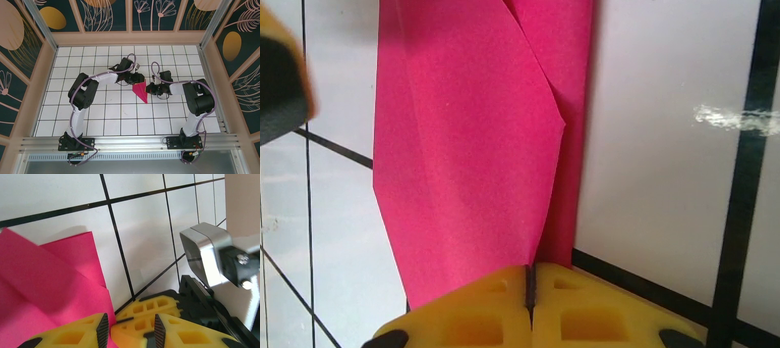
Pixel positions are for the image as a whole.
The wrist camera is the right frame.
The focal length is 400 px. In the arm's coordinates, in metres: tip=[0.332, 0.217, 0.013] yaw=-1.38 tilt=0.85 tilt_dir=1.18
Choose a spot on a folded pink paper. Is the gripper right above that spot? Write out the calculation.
Folded pink paper: at (473, 115)
Spot straight below the gripper: (543, 282)
Error right in the picture ≈ -0.017 m
Error up in the picture ≈ 0.040 m
Picture right, in the arm's axes = (cos(yaw), sin(yaw)) = (cos(-1.38), sin(-1.38)) = (0.190, -0.982)
Picture up, in the arm's axes = (-sin(yaw), cos(yaw)) = (0.982, 0.190)
Move = error right · picture right + error up · picture up = -0.017 · (0.190, -0.982) + 0.040 · (0.982, 0.190) = (0.036, 0.024) m
Target = tip + move = (0.332, 0.217) + (0.036, 0.024) = (0.368, 0.241) m
Length of the move = √(0.036² + 0.024²) = 0.043 m
Lined up (within 0.02 m)? 0.043 ≥ 0.02, so no
